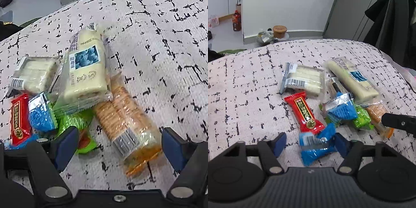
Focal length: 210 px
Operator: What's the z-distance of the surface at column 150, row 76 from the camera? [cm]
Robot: 21.4
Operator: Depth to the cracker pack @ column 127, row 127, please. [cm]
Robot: 18.3
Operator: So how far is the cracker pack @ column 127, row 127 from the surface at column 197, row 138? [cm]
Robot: 6.0
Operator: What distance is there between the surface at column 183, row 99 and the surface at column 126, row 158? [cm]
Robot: 7.2
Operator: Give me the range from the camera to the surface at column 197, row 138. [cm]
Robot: 16.8
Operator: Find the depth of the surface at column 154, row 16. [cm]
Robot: 25.6
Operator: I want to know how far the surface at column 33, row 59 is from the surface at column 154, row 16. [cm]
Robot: 17.2
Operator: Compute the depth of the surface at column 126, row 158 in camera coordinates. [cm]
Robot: 17.4
